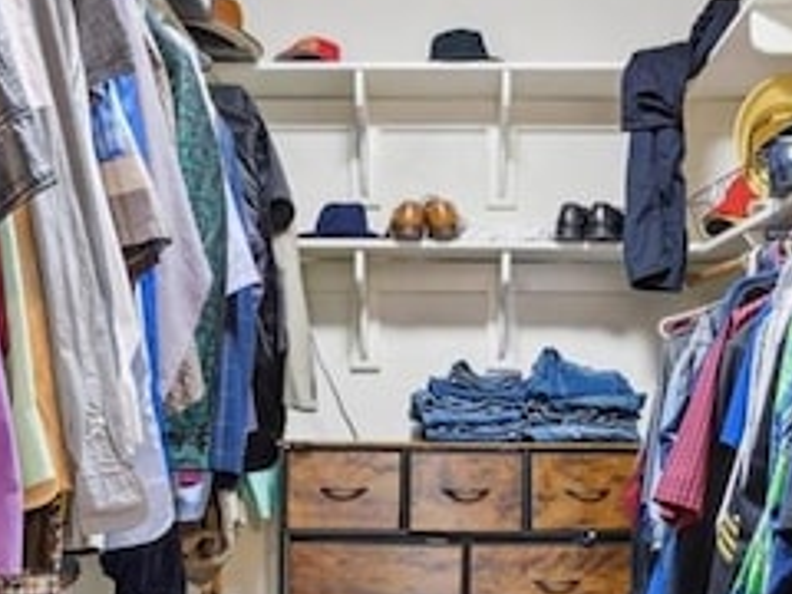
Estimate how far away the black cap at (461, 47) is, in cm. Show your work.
Endpoints: (428, 56), (495, 57)
True size ~ 18.0 cm
Size in the image = sqrt((495 - 428)**2 + (57 - 56)**2) = 67 px
Focal length ~ 980 px
Distance = focal length * true size / size in the image = 980 * 18.0 / 67 = 263.3 cm
